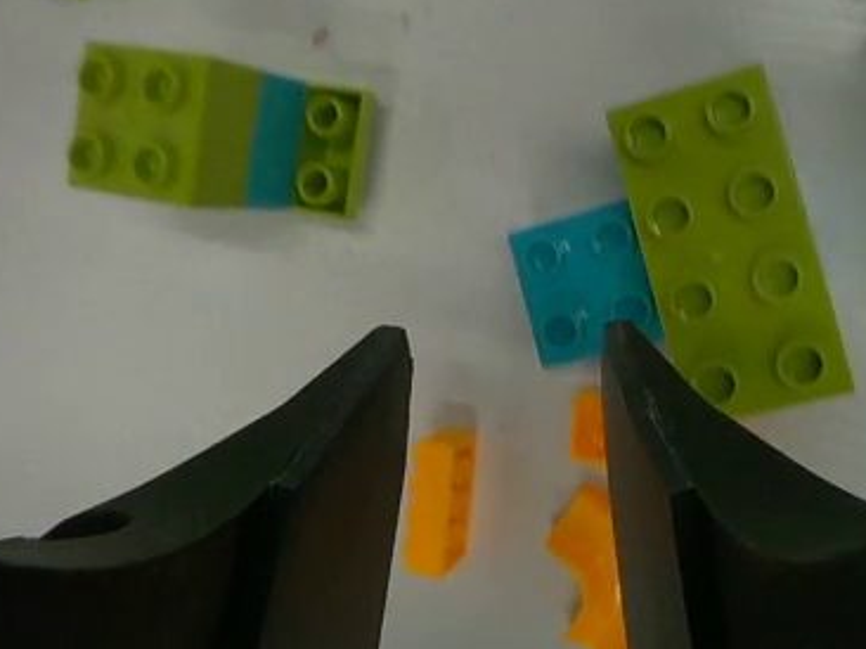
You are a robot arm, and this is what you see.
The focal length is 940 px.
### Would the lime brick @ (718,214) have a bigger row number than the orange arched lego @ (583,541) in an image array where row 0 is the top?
no

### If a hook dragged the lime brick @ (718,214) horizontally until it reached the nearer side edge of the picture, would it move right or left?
right

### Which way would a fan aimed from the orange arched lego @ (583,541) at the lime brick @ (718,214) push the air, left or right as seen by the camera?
right

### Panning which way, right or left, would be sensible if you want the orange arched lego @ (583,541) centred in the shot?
right

